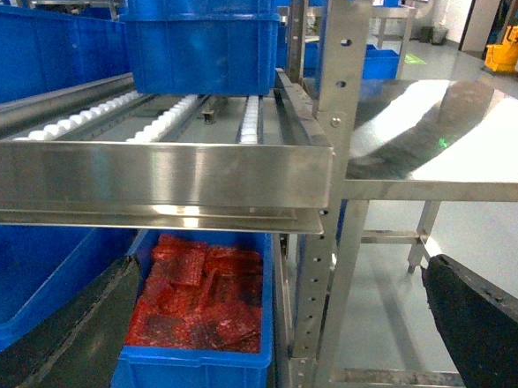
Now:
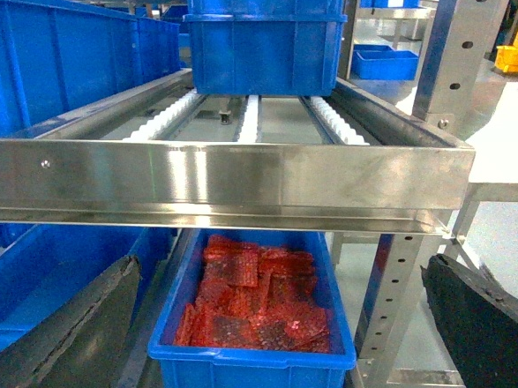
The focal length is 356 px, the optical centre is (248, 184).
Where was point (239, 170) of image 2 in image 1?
[99, 169]
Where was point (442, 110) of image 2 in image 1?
[332, 108]
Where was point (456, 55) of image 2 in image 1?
[337, 52]
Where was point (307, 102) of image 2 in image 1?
[247, 101]
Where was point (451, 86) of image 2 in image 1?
[337, 84]
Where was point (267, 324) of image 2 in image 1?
[200, 323]
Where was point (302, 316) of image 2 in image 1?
[235, 315]
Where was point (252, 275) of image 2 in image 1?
[196, 274]
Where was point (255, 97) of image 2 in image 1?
[193, 96]
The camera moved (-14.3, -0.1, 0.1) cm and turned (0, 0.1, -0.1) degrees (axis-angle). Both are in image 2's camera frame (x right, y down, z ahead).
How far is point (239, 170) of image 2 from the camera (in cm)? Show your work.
In image 1: (99, 169)
Lens distortion: small
With the camera's turn undone = (99, 169) rotated by (0, -0.1, 0.1) degrees = (98, 169)
Shift in x = 98 − 239 = -141 px
Pixels from centre = 98 − 248 = -150 px
Depth = (focal length × move right − pixels from centre × move ahead) ÷ shift = (356 × (-14.3) − (-150) × 0.1) ÷ (-141) = (-5090.8 − (-15)) ÷ (-141) = -5075.8 ÷ (-141) = 36.0 cm
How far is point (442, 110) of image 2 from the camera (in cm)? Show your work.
In image 1: (332, 108)
Lens distortion: small
With the camera's turn undone = (332, 108) rotated by (0, -0.1, 0.1) degrees = (331, 108)
Shift in x = 331 − 442 = -111 px
Pixels from centre = 331 − 248 = 83 px
Depth = (focal length × move right − pixels from centre × move ahead) ÷ shift = (356 × (-14.3) − 83 × 0.1) ÷ (-111) = (-5090.8 − 8.3) ÷ (-111) = -5099.1 ÷ (-111) = 45.9 cm
